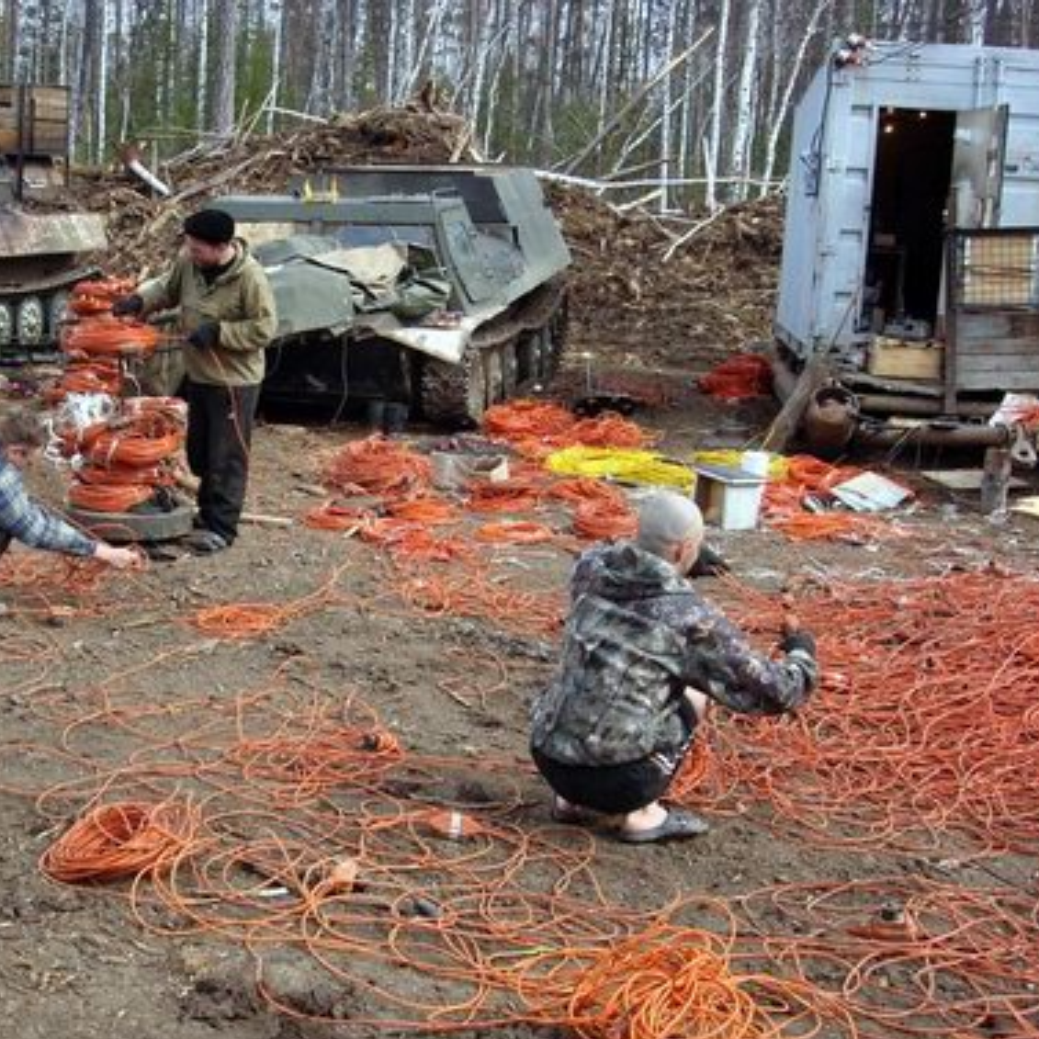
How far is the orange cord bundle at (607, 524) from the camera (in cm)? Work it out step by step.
Endpoints: (571, 520), (635, 525)
Actual size ≈ 37.0 cm
Size in pixels = √((635 − 571)² + (525 − 520)²) = 64 px
Focal length ≈ 1680 px
Distance from the camera = focal length × actual size / size in pixels = 1680 × 37.0 / 64 = 971.2 cm
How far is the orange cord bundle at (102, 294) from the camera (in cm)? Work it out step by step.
Endpoints: (70, 293), (135, 289)
Actual size ≈ 37.8 cm
Size in pixels = √((135 − 70)² + (293 − 289)²) = 65 px
Distance from the camera = focal length × actual size / size in pixels = 1680 × 37.8 / 65 = 977.0 cm
